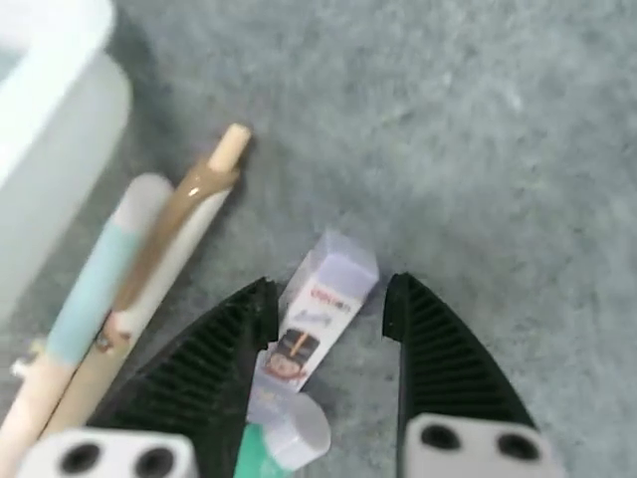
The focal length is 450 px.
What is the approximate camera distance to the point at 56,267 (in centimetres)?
13.1

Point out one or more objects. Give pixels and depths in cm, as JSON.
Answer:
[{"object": "pouch", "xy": [50, 119], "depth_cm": 7.6}, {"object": "glue stick", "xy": [318, 310], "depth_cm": 11.5}, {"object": "pens", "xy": [150, 259], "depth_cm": 11.8}]

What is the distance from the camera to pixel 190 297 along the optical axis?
134 millimetres

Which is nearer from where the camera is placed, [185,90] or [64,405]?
[185,90]

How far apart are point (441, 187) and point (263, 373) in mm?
70

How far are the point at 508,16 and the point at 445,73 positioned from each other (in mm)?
17

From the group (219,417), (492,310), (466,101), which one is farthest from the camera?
(492,310)

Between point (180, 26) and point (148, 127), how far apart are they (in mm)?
26

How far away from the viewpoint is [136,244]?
11.6 cm

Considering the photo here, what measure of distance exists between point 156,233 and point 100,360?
0.150 feet

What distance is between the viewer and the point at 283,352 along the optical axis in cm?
12.1

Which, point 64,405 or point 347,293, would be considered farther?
point 64,405

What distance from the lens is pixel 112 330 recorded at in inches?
4.99

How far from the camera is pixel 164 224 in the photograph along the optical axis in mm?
115

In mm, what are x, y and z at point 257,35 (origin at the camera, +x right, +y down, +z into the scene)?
(-13, -46, 105)

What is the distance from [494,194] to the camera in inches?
4.62

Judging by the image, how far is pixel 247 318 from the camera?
11.0 centimetres

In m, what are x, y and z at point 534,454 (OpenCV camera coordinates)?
(0.035, 0.035, 0.072)
